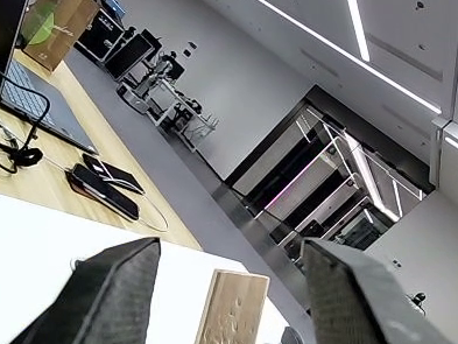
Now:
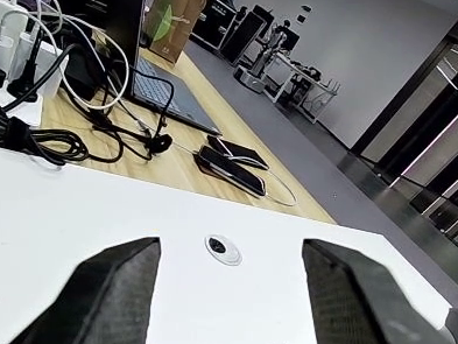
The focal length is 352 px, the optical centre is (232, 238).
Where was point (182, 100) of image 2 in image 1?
[58, 115]
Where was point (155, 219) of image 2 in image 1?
[15, 238]
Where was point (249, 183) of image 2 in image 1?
[123, 206]
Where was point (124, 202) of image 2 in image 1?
out of view
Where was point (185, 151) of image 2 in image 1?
[57, 167]
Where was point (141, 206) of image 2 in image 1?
[0, 223]
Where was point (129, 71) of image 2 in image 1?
[0, 78]
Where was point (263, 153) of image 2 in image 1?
[140, 177]
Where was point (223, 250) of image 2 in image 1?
hidden
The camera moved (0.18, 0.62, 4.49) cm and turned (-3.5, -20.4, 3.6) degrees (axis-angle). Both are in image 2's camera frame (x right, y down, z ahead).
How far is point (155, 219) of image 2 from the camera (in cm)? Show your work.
Match in image 1: (15, 238)
Lens distortion: small
Corrected for the turn = (15, 238) rotated by (3.5, 20.4, -3.6) degrees = (162, 226)
Parallax in x = 162 − 155 = 7 px, too small to triangulate
Depth by eye ≈ 44.6 cm
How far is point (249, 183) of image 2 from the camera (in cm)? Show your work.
Match in image 1: (123, 206)
Lens distortion: small
Corrected for the turn = (123, 206) rotated by (3.5, 20.4, -3.6) degrees = (249, 189)
Parallax in y = 189 − 183 = 6 px, too small to triangulate
Depth by eye ≈ 71.6 cm
